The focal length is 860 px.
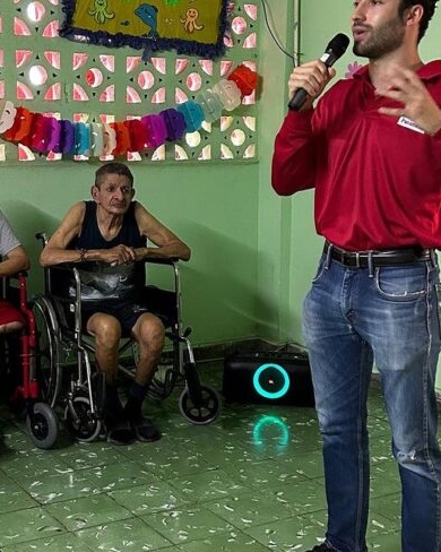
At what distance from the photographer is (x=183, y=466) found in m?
3.38

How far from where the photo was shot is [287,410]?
4.14 m

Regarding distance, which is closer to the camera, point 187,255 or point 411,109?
point 411,109

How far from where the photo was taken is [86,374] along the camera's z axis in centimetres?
350

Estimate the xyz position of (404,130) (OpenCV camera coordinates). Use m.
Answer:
(0.43, -0.35, 2.08)

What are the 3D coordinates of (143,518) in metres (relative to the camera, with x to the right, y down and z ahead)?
(-0.26, 0.80, 2.93)

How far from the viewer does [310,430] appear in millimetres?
3852

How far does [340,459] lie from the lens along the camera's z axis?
95.6 inches

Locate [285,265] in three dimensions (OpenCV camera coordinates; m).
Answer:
(0.37, -0.07, 5.01)

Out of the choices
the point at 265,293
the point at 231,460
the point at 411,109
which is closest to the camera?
the point at 411,109

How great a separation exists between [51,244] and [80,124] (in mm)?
844

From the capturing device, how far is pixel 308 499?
3.12 meters

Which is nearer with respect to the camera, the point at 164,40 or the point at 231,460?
the point at 231,460

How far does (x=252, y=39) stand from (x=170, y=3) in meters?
0.60

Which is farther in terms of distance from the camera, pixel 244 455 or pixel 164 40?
pixel 164 40

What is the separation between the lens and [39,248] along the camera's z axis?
4265 mm

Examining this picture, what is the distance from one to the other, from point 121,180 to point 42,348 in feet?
3.22

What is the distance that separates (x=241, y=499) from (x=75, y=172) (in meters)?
1.97

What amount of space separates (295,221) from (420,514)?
9.30 feet

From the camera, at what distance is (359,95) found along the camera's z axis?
2.24 metres

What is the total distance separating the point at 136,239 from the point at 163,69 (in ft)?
3.70

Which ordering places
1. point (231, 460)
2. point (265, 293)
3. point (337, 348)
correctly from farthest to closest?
point (265, 293), point (231, 460), point (337, 348)

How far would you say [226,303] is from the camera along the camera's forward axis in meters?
4.97
